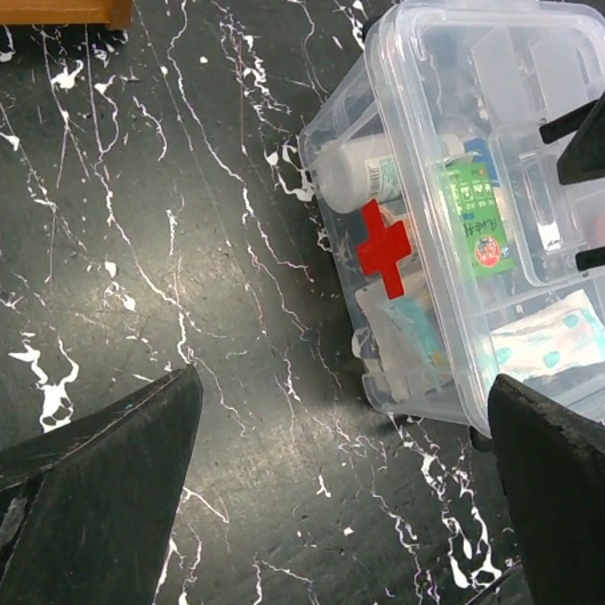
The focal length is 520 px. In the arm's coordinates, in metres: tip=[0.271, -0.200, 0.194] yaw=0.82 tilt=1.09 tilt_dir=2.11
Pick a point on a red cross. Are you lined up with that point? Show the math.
Red cross: at (387, 251)
Going straight down, the gripper lands at: (201, 390)
Offset right in the picture: about 0.083 m
Offset up in the picture: about 0.077 m
Picture right, in the arm's axes = (cos(yaw), sin(yaw)) = (cos(0.82), sin(0.82)) = (0.682, 0.731)
Picture up, in the arm's axes = (-sin(yaw), cos(yaw)) = (-0.731, 0.682)
Move = offset right * picture right + offset up * picture up = 0.083 * (0.682, 0.731) + 0.077 * (-0.731, 0.682) = (0.000, 0.113) m
Goal = tip + move = (0.271, -0.200) + (0.000, 0.113) = (0.271, -0.087) m
Distance to move = sqrt(0.000^2 + 0.113^2) = 0.113 m
Lined up (within 0.02 m)? 0.113 >= 0.02, so no
